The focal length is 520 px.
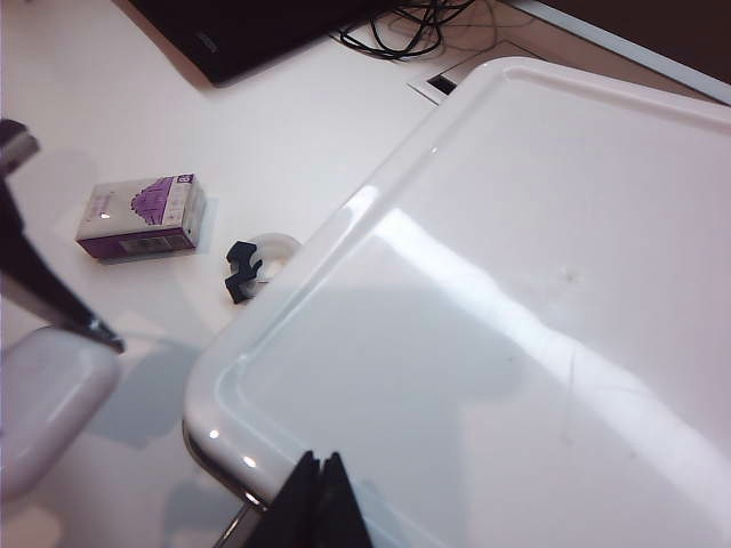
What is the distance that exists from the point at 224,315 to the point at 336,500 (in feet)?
0.87

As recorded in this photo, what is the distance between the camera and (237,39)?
1.645 feet

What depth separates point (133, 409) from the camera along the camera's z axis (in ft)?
0.98

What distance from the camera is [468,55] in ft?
1.57

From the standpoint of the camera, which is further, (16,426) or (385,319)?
(16,426)

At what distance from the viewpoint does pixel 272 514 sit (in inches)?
3.20

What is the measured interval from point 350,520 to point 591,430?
0.239ft

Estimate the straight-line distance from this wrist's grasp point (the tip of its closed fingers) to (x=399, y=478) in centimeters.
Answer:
2.8

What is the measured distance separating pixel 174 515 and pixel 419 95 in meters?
0.36

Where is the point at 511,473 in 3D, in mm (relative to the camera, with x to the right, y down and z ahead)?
(32, 46, 119)

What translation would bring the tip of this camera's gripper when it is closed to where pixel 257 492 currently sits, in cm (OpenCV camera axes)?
(-1.6, 1.0, 1.6)

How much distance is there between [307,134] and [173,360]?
0.22 meters

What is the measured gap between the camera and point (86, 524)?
10.34 inches

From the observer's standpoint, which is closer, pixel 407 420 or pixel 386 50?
pixel 407 420

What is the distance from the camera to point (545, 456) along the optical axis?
0.399 ft

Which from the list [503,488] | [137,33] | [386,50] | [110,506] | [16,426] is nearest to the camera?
[503,488]

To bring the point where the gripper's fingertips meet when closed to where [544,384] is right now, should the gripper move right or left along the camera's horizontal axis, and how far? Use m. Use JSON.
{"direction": "right", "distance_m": 0.053}

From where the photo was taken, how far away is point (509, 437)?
12.4 centimetres

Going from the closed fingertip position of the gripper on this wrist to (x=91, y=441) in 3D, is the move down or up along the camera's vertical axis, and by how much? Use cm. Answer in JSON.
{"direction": "down", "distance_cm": 5.7}

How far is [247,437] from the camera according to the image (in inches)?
4.67

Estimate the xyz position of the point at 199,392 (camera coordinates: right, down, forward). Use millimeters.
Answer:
(-41, 29, 125)

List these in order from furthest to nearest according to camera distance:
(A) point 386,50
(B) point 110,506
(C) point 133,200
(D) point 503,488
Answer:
(A) point 386,50
(C) point 133,200
(B) point 110,506
(D) point 503,488

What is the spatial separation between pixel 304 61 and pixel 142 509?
0.41 meters

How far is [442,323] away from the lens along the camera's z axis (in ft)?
0.47

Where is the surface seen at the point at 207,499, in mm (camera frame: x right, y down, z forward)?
(-83, 115, 263)

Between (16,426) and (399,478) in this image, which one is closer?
(399,478)

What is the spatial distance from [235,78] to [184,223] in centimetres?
21.5
